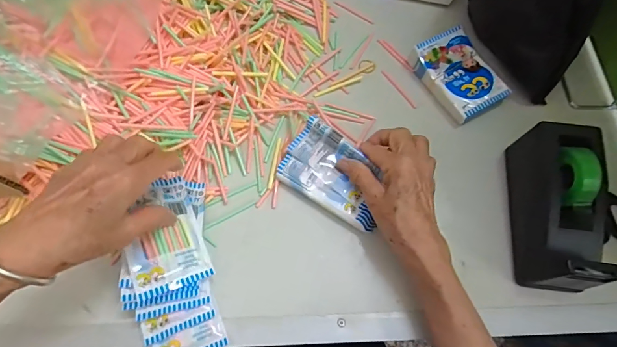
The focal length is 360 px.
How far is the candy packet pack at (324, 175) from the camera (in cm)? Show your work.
Edges: (278, 166), (375, 228)
Actual span ≈ 11.9 cm
Span in the image = √((375 − 278)² + (228 − 166)²) = 115 px
Distance = focal length × actual span ÷ span in the image = 360 × 11.9 ÷ 115 = 37.3 cm
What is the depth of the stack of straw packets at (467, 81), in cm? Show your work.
Edges: (428, 38), (485, 112)
Actual span ≈ 11.0 cm
Span in the image = √((485 − 428)² + (112 − 38)²) = 93 px
Distance = focal length × actual span ÷ span in the image = 360 × 11.0 ÷ 93 = 42.6 cm
